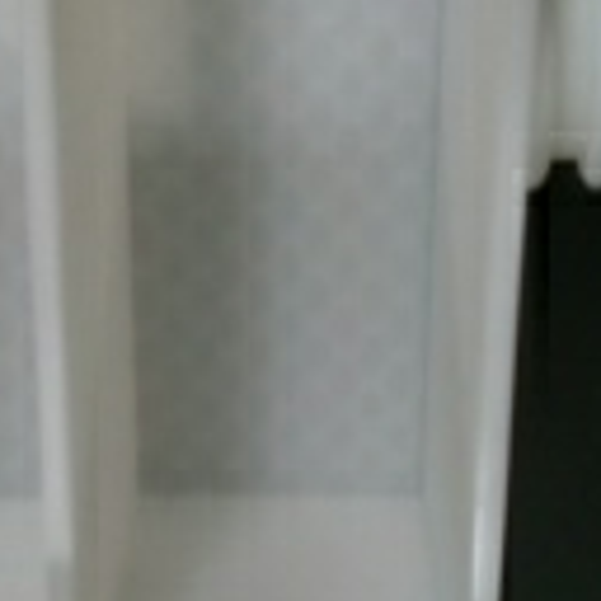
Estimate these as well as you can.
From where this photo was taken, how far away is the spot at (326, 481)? 15.2 centimeters.
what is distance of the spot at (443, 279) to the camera 13.9 centimeters.
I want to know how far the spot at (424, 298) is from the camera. 14.4 centimeters.
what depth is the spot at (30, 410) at 14.8 centimeters.
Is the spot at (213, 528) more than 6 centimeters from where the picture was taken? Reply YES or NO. YES.
